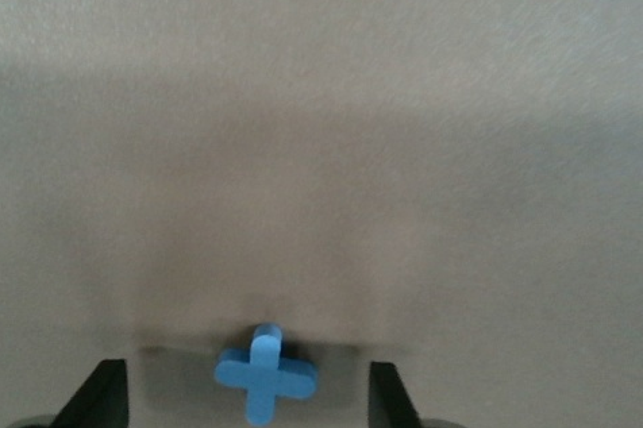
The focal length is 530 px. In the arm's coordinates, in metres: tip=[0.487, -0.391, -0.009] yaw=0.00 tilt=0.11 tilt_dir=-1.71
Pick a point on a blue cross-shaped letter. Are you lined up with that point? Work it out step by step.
Blue cross-shaped letter: at (266, 376)
Where the gripper would land: (247, 400)
Gap right in the picture ≈ 0.007 m
Gap up in the picture ≈ 0.014 m
Picture right, in the arm's axes = (cos(yaw), sin(yaw)) = (cos(0.00), sin(0.00)) = (1.000, 0.000)
Picture up, in the arm's axes = (-sin(yaw), cos(yaw)) = (0.000, 1.000)
Move = gap right * picture right + gap up * picture up = 0.007 * (1.000, 0.000) + 0.014 * (0.000, 1.000) = (0.007, 0.014) m
Target = tip + move = (0.487, -0.391) + (0.007, 0.014) = (0.494, -0.377) m
Distance to move = sqrt(0.007^2 + 0.014^2) = 0.016 m
Lined up (within 0.02 m)? 0.016 < 0.02, so yes
